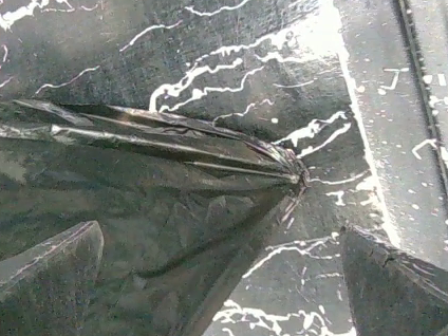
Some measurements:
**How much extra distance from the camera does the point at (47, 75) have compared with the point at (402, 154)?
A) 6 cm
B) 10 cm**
A)

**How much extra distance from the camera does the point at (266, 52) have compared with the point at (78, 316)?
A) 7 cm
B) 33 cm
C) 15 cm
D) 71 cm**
C)

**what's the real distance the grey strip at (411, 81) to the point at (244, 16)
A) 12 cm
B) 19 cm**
A)

